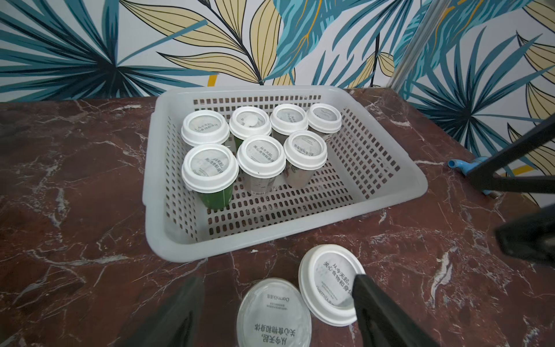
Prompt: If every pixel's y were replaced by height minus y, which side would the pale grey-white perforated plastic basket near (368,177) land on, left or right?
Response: right

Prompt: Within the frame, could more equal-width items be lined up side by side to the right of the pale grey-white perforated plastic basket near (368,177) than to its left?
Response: no

